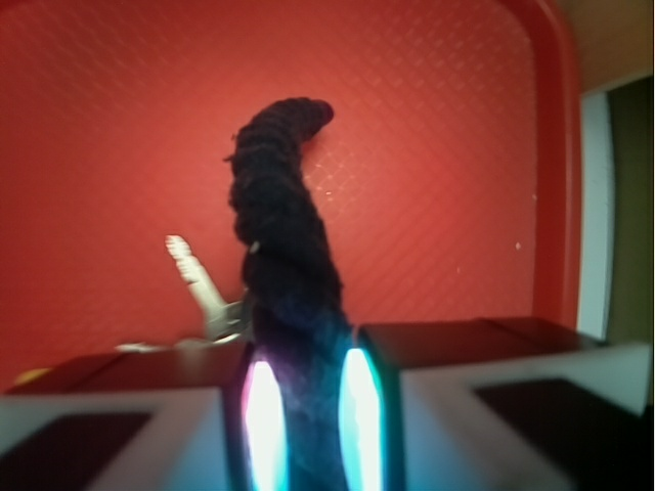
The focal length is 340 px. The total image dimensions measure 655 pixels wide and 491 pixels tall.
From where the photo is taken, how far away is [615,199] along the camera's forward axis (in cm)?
19.2

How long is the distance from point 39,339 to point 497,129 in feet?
0.90

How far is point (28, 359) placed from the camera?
16.9 cm

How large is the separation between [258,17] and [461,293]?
182 mm

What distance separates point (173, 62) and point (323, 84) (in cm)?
7.7

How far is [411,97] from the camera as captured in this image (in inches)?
6.94

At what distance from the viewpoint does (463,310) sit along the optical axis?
186 mm

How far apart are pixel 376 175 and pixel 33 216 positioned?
18.0 cm

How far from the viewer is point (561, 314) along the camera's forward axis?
0.569 feet

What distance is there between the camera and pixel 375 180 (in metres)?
0.18

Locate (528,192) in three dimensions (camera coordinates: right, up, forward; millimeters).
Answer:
(123, 33, 185)

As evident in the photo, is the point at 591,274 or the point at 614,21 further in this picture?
the point at 591,274

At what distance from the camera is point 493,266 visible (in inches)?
7.32

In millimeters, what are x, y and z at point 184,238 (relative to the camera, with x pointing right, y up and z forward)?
(-65, 6, 172)

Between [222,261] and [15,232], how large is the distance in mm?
110

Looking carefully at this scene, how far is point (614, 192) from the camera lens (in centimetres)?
19.2

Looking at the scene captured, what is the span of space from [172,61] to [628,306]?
0.965 feet

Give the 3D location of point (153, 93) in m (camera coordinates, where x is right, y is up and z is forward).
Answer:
(-0.080, 0.079, 0.165)

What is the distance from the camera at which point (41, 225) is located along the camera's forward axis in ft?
0.54
